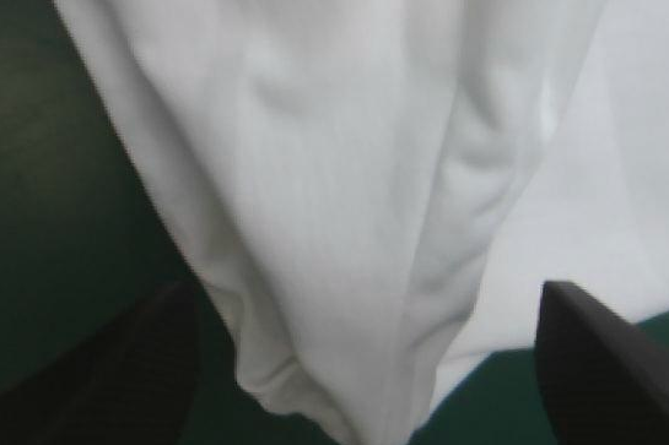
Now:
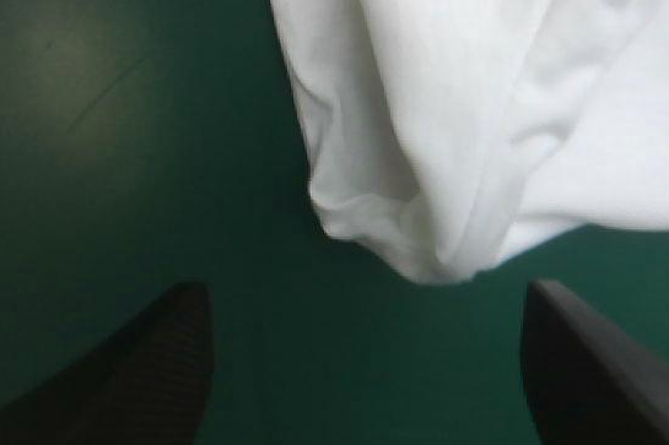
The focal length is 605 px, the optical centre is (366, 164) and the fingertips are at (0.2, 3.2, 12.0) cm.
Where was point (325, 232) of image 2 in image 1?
[262, 410]
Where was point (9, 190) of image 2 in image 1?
out of view
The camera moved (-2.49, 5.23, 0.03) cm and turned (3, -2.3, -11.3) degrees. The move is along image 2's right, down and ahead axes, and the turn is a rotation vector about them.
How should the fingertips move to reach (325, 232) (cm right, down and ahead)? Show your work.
Match in image 1: (262, 410)
Lens distortion: small
Corrected for the turn = (262, 410) rotated by (-3, 2.3, 11.3) degrees = (235, 422)
Shift in y = 422 − 232 = 190 px
Pixels from centre = 422 − 164 = 258 px
Depth = (focal length × move down − pixels from centre × move ahead) ÷ shift = (605 × 5.23 − 258 × 0.03) ÷ 190 = (3164.15 − 7.74) ÷ 190 = 3156.41 ÷ 190 = 16.6 cm
Right of the camera = (x − centre x) × depth ÷ focal length = (325 − 366) × 16.6 ÷ 605 = -1.1 cm
Down from the camera = (y − centre y) × depth ÷ focal length = (232 − 164) × 16.6 ÷ 605 = 1.9 cm
From the fingertips = (right, down, depth) − fingertips = (-1.1, 1.9, 16.6) − (0.2, 3.2, 12.0) = (-1.3, -1.3, 4.6) cm
If I closed now, would that point be between the fingertips? no
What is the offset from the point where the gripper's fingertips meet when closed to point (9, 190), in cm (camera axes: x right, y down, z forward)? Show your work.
Match in image 1: out of view, so can't triangulate
Depth by eye ≈ 16.3 cm
Right of the camera = (x − centre x) × depth ÷ focal length = (9 − 366) × 16.3 ÷ 605 = -9.6 cm
Down from the camera = (y − centre y) × depth ÷ focal length = (190 − 164) × 16.3 ÷ 605 = 0.7 cm
From the fingertips = (right, down, depth) − fingertips = (-9.6, 0.7, 16.3) − (0.2, 3.2, 12.0) = (-9.8, -2.5, 4.3) cm
If I closed now, would that point be between the fingertips? no
